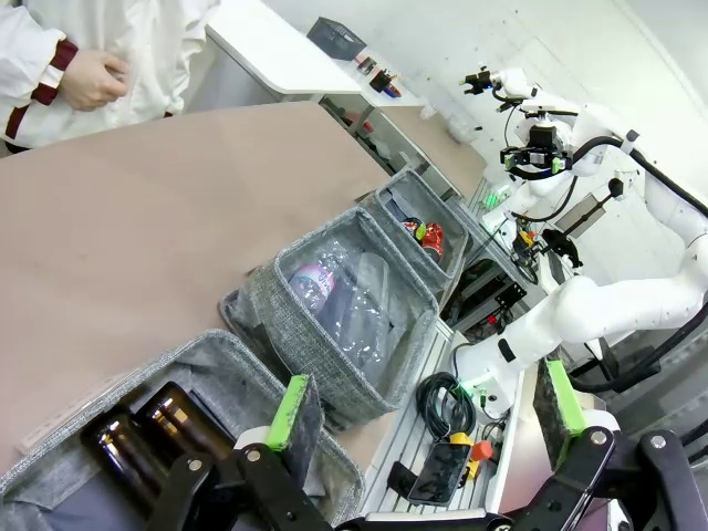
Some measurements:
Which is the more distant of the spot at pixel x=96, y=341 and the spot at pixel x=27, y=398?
the spot at pixel x=96, y=341
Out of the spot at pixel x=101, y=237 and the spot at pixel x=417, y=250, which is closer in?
the spot at pixel x=101, y=237
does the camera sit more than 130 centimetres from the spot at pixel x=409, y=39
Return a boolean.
true
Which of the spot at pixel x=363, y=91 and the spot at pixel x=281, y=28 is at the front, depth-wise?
the spot at pixel x=281, y=28
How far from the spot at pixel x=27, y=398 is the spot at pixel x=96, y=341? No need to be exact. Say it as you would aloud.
ten centimetres
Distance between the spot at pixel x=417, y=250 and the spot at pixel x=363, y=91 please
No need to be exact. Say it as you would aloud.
one hundred seven centimetres
